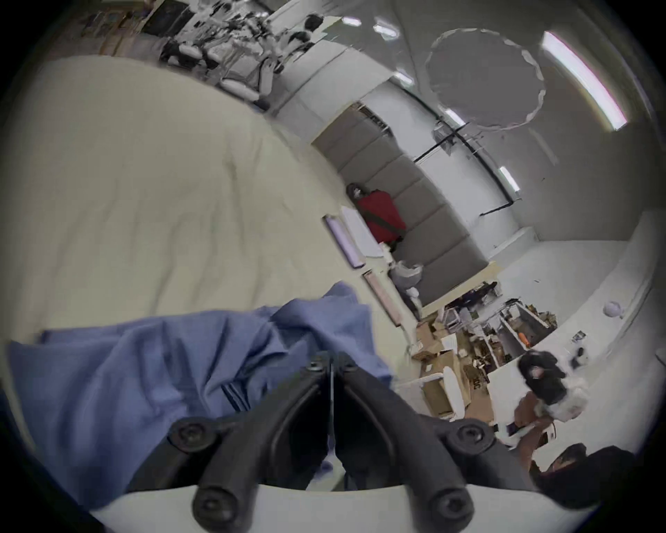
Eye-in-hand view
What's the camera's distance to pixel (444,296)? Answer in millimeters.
Looks like 767 millimeters.
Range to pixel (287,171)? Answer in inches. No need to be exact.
The depth is 19 inches.
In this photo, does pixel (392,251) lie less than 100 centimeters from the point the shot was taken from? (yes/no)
yes
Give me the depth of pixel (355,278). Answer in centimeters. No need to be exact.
About 45 centimeters from the camera.
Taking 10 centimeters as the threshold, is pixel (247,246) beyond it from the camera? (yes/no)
yes
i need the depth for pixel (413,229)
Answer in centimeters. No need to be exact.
Roughly 80 centimeters.
